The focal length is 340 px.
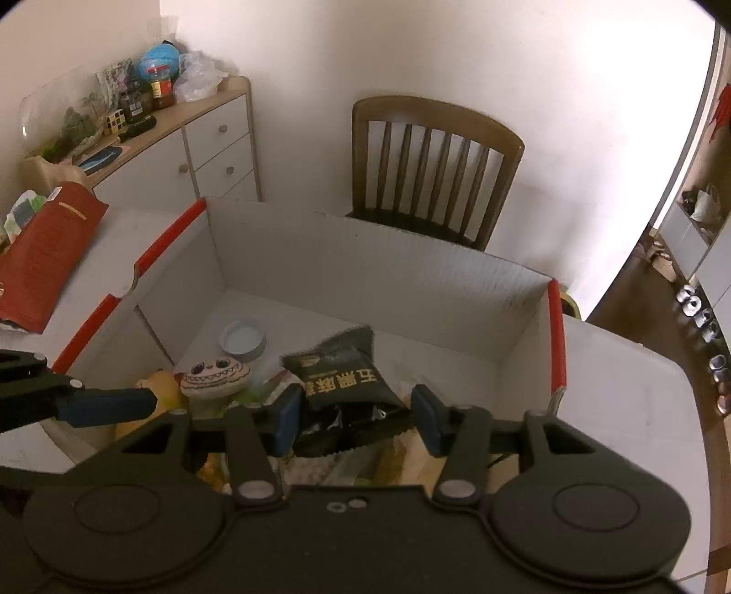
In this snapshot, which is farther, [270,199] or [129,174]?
[270,199]

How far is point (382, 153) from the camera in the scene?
876 mm

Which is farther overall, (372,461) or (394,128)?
(394,128)

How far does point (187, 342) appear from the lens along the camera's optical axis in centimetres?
27.5

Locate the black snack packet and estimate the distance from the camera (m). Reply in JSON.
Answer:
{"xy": [343, 382], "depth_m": 0.138}

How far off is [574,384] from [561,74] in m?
0.771

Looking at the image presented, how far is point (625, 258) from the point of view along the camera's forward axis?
34.01 inches

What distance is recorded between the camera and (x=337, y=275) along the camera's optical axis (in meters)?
0.265

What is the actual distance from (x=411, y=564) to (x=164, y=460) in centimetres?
5.4

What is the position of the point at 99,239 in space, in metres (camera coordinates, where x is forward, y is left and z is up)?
(0.378, 0.371, 0.104)

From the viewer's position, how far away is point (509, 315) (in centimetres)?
23.6

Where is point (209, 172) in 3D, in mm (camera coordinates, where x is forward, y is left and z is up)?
(801, 397, 374)

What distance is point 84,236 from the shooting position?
13.83 inches

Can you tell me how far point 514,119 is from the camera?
706mm

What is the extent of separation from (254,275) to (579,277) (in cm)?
110.3

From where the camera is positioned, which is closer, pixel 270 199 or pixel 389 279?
pixel 389 279

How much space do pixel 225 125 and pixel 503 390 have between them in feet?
3.021

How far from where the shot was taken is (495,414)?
9.59 inches
